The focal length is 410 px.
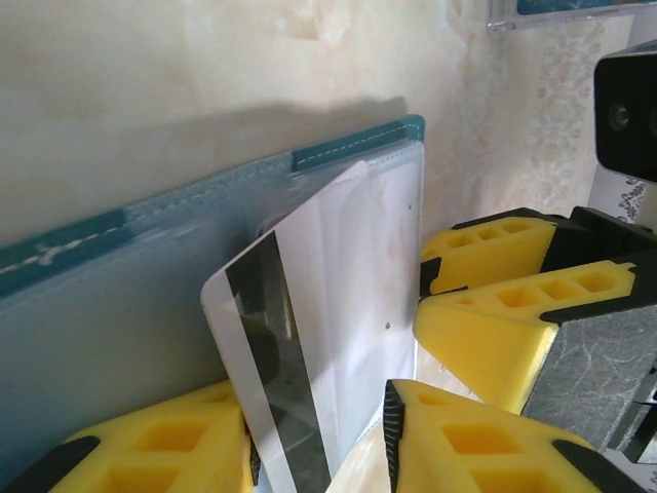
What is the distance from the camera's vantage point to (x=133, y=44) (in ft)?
0.22

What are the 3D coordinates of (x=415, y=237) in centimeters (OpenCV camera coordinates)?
(2.9, -0.4, 12.5)

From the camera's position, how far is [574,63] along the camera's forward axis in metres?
0.32

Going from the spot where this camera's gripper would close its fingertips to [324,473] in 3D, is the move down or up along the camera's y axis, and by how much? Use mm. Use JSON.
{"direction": "down", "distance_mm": 24}

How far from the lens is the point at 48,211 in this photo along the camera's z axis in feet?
0.21

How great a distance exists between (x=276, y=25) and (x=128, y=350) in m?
0.07

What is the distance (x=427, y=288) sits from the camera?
0.15 metres

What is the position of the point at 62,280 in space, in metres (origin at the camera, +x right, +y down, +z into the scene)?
(-0.042, 0.005, 0.065)

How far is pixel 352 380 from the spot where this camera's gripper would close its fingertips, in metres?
0.02

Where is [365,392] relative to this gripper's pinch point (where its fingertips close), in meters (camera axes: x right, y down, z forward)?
(0.012, 0.008, 0.026)

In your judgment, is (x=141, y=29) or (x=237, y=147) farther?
(x=237, y=147)

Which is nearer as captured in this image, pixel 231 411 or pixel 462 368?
pixel 231 411

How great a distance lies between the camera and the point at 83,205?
67 millimetres

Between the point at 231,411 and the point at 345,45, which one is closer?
the point at 231,411

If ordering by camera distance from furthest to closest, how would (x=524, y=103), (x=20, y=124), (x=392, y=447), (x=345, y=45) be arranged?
1. (x=524, y=103)
2. (x=345, y=45)
3. (x=392, y=447)
4. (x=20, y=124)

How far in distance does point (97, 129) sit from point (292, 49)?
5.0 cm

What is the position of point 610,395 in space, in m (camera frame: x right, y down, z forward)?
(0.084, 0.042, 0.116)

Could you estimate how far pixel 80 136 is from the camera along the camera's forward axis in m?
0.07

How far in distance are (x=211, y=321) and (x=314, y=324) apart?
3.1 cm

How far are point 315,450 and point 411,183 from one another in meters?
0.07

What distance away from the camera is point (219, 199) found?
86mm

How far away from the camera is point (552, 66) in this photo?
273 millimetres

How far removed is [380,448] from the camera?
0.19 metres

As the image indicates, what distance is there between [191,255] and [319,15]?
0.218 feet

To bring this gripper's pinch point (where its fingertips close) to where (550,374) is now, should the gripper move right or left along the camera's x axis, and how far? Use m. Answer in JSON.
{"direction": "right", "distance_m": 0.063}

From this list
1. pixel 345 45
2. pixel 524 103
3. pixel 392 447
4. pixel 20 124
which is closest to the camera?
pixel 20 124

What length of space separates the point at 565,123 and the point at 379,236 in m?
0.32
